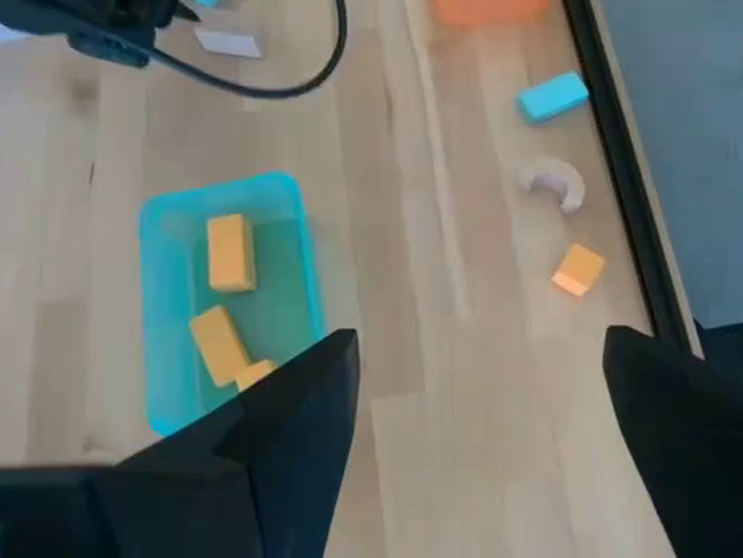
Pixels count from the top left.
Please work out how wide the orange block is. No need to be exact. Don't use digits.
Three centimetres.
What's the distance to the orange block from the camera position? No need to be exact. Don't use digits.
Forty-two centimetres.
